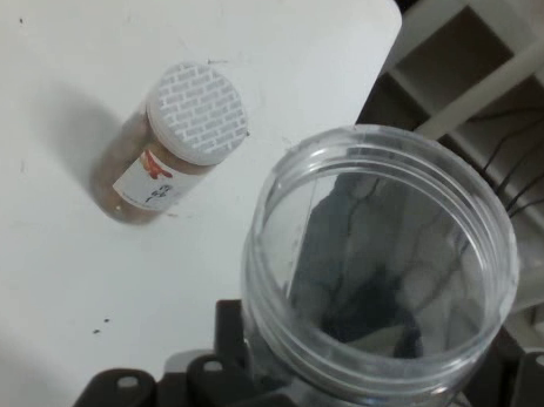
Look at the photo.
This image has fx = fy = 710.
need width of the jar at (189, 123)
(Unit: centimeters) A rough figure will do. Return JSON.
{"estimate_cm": 6}

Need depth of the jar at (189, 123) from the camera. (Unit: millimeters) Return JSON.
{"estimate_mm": 429}

